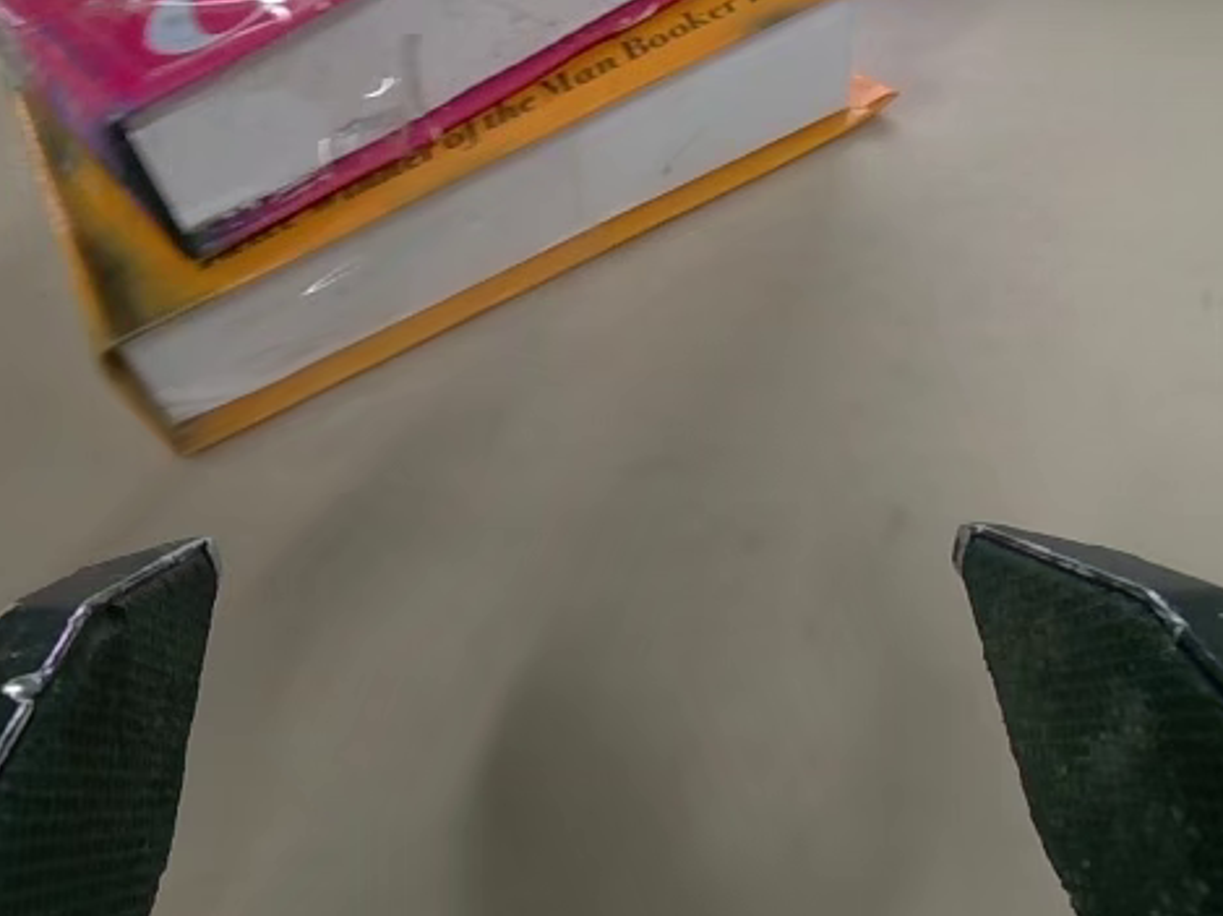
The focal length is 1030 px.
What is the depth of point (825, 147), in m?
0.19
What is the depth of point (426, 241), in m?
0.18
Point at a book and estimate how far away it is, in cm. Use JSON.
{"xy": [590, 157], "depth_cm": 17.9}
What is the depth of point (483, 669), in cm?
13.7
